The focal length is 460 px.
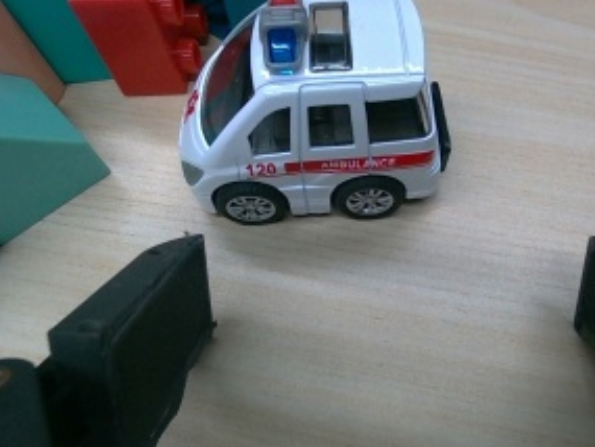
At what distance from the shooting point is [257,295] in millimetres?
107

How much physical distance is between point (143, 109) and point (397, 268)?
8.9 centimetres

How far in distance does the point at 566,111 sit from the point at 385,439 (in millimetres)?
103

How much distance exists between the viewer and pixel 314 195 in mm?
107

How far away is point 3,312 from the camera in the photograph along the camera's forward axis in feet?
0.369

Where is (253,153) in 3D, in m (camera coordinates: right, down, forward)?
(-0.009, -0.015, 0.097)

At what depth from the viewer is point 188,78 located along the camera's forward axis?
0.142 m

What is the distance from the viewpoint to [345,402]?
93 mm

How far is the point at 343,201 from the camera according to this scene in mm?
107

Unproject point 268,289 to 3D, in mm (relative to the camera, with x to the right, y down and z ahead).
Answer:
(-6, 15, 108)

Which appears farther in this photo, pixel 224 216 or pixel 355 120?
pixel 224 216

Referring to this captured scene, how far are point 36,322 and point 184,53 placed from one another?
79mm

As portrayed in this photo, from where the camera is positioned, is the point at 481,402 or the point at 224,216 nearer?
the point at 481,402

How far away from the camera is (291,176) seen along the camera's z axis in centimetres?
10.1

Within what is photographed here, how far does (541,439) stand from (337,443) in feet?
0.134

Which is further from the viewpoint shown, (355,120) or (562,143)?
(562,143)

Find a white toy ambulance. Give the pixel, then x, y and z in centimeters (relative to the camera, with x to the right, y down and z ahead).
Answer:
(318, 105), at (0.4, -2.3, 8.9)

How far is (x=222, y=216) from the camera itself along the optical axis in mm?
118
